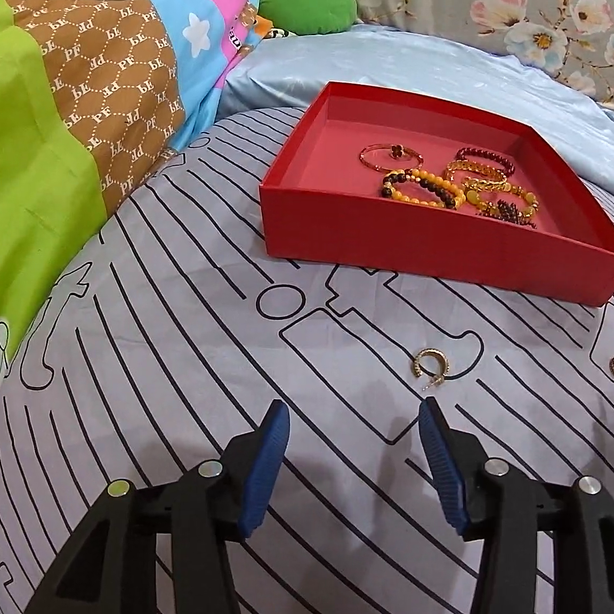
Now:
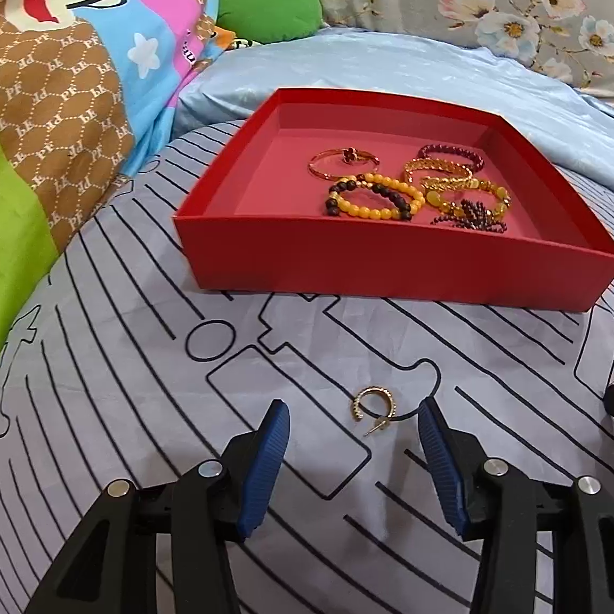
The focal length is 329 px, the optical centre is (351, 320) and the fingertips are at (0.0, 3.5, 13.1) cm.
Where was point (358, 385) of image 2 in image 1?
[416, 347]
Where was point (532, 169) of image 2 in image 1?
[557, 178]
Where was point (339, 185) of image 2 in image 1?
[392, 177]
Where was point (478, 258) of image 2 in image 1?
[513, 251]
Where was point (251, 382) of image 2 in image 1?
[323, 340]
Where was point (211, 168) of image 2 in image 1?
[284, 147]
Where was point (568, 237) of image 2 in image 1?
[587, 241]
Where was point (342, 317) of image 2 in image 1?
[400, 290]
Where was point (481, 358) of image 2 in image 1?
[515, 334]
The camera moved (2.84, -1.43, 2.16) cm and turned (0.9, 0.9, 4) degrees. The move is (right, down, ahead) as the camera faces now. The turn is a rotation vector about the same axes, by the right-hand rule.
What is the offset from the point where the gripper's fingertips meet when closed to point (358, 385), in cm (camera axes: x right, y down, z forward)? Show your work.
Same point in image 1: (416, 347)
Lens distortion: small
With the camera's turn undone = (416, 347) rotated by (-0.9, -0.9, -4) degrees = (413, 348)
Shift in x = 413 − 358 = 55 px
Pixels from centre = 413 − 351 = 62 px
Depth = (focal length × move right − pixels from centre × move ahead) ÷ shift = (329 × 2.84 − 62 × 2.16) ÷ 55 = (934.36 − 133.92) ÷ 55 = 800.44 ÷ 55 = 14.6 cm
Right of the camera = (x − centre x) × depth ÷ focal length = (358 − 351) × 14.6 ÷ 329 = 0.3 cm
Down from the camera = (y − centre y) × depth ÷ focal length = (385 − 320) × 14.6 ÷ 329 = 2.9 cm
Offset = (right, down, depth) − fingertips = (0.3, 2.9, 14.6) − (0.0, 3.5, 13.1) = (0.3, -0.6, 1.5) cm
Between the fingers? no
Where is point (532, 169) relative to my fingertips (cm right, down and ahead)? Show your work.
Same point in image 1: (557, 178)
Lens distortion: too large to triangulate
Estimated depth ≈ 23.6 cm
Right of the camera ≈ 16.0 cm
Down from the camera ≈ -13.3 cm
Offset = (right, down, depth) − fingertips = (16.0, -13.3, 23.6) − (0.0, 3.5, 13.1) = (16.0, -16.8, 10.5) cm
Between the fingers? no
